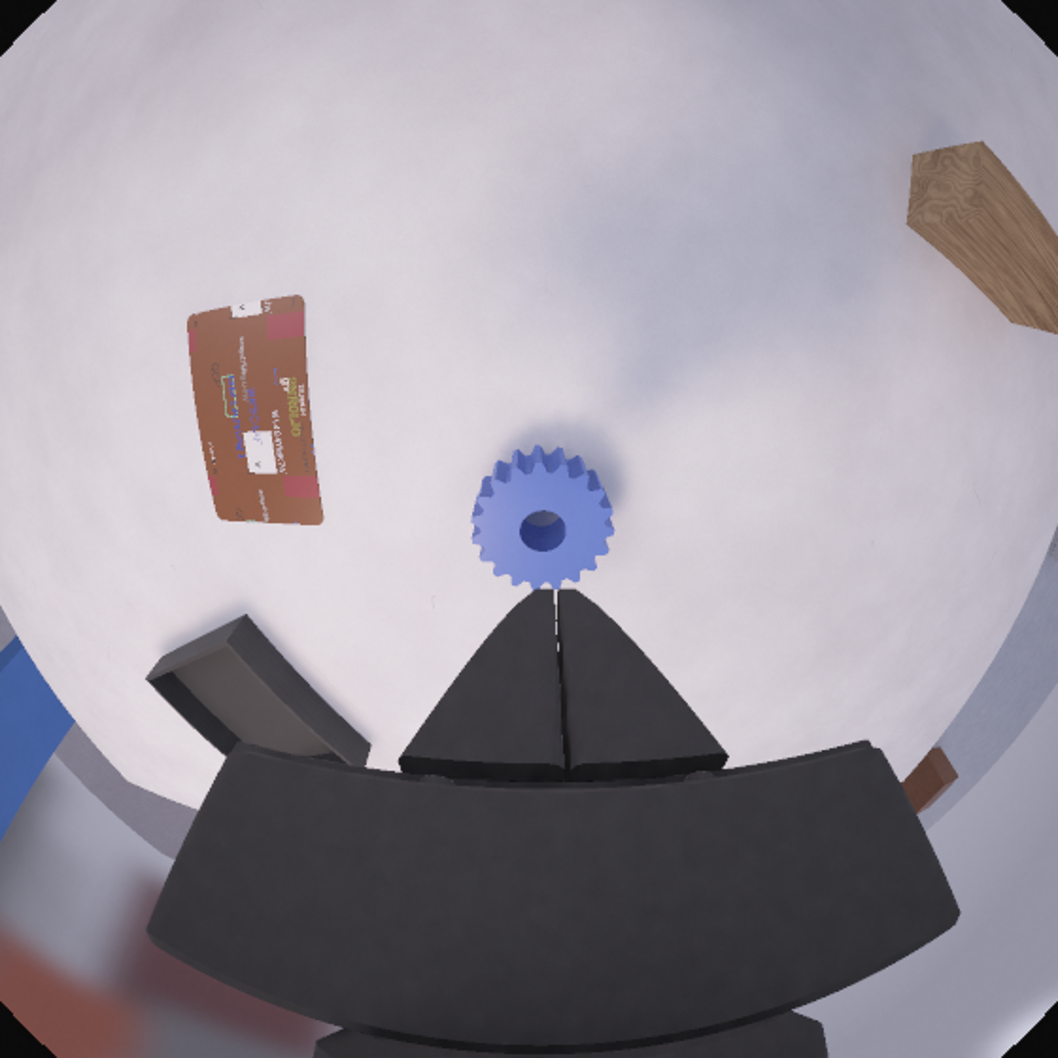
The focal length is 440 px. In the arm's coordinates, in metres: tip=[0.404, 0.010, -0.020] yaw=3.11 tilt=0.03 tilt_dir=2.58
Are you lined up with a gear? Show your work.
Gear: at (550, 541)
Spot straight below the gripper: (546, 504)
Offset right in the image ≈ 0.001 m
Offset up in the image ≈ -0.008 m
Image right, in the arm's axes = (cos(yaw), sin(yaw)) = (cos(3.11), sin(3.11)) = (-1.000, 0.032)
Image up, in the arm's axes = (-sin(yaw), cos(yaw)) = (-0.032, -1.000)
Move = offset right × image right + offset up × image up = 0.001 × (-1.000, 0.032) + (-0.008) × (-0.032, -1.000) = (-0.001, 0.008) m
Target = tip + move = (0.404, 0.010) + (-0.001, 0.008) = (0.403, 0.018) m
Distance to move = √((-0.001)² + 0.008²) = 0.008 m
Lined up (within 0.02 m)? 0.008 < 0.02, so yes
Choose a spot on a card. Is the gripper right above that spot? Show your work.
Card: at (255, 410)
Spot straight below the gripper: (546, 504)
Offset right in the image ≈ -0.106 m
Offset up in the image ≈ 0.039 m
Image right, in the arm's axes = (cos(yaw), sin(yaw)) = (cos(3.11), sin(3.11)) = (-1.000, 0.032)
Image up, in the arm's axes = (-sin(yaw), cos(yaw)) = (-0.032, -1.000)
Move = offset right × image right + offset up × image up = -0.106 × (-1.000, 0.032) + 0.039 × (-0.032, -1.000) = (0.105, -0.042) m
Target = tip + move = (0.404, 0.010) + (0.105, -0.042) = (0.509, -0.032) m
Distance to move = √(0.105² + (-0.042)²) = 0.113 m
Lined up (within 0.02 m)? 0.113 ≥ 0.02, so no
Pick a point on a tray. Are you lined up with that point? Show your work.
Tray: at (246, 703)
Spot straight below the gripper: (546, 504)
Offset right in the image ≈ -0.172 m
Offset up in the image ≈ -0.125 m
Image right, in the arm's axes = (cos(yaw), sin(yaw)) = (cos(3.11), sin(3.11)) = (-1.000, 0.032)
Image up, in the arm's axes = (-sin(yaw), cos(yaw)) = (-0.032, -1.000)
Move = offset right × image right + offset up × image up = -0.172 × (-1.000, 0.032) + (-0.125) × (-0.032, -1.000) = (0.176, 0.119) m
Target = tip + move = (0.404, 0.010) + (0.176, 0.119) = (0.580, 0.129) m
Distance to move = √(0.176² + 0.119²) = 0.212 m
Lined up (within 0.02 m)? 0.212 ≥ 0.02, so no
